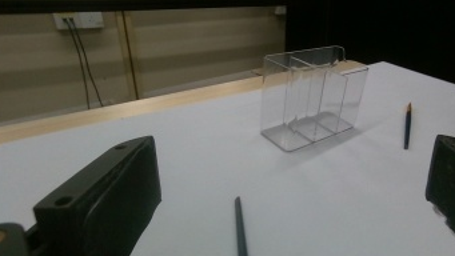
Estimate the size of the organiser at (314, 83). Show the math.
Physical span: about 11.9 cm
Edge pixels: (314, 50), (314, 142)
Span in the image = 142 - 50 = 92 px
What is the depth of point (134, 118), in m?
0.392
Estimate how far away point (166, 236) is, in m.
0.229
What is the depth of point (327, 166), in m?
0.323
